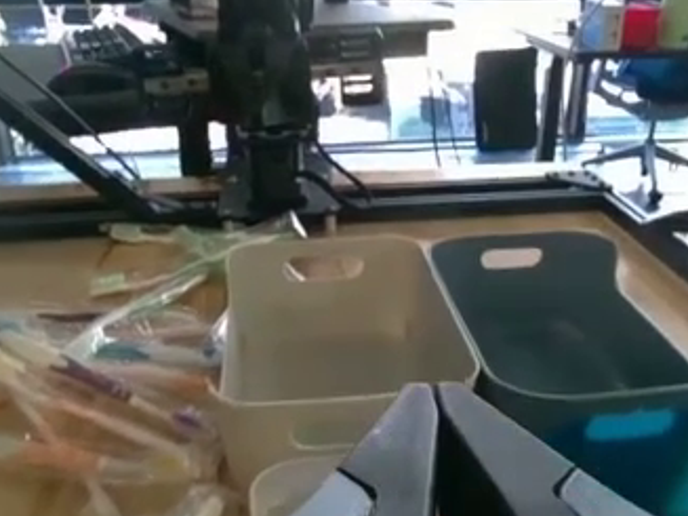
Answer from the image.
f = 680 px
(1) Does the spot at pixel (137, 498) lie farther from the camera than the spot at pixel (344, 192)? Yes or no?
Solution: No
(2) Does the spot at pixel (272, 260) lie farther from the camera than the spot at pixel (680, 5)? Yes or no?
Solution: No
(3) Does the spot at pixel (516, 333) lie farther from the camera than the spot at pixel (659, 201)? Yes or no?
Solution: No
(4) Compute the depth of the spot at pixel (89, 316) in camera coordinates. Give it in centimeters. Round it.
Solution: 54 cm
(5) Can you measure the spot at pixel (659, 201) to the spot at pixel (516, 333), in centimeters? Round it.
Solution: 282 cm
